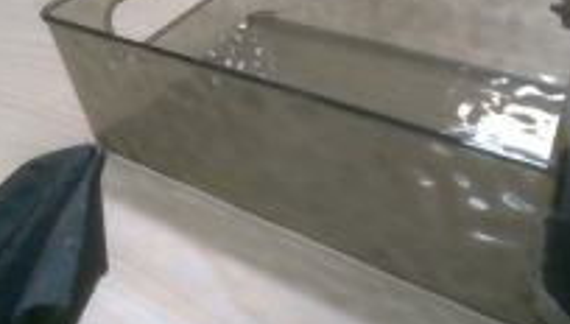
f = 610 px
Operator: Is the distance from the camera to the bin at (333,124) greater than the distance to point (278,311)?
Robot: No.
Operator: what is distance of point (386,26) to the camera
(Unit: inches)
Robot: 13.7 in or so.
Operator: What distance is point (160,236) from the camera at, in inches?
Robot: I'd estimate 10.3 in.
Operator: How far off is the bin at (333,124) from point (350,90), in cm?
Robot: My estimate is 13.3 cm.
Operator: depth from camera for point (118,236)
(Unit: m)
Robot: It's 0.263 m away.
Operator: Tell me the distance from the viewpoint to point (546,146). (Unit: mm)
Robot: That's 279 mm.
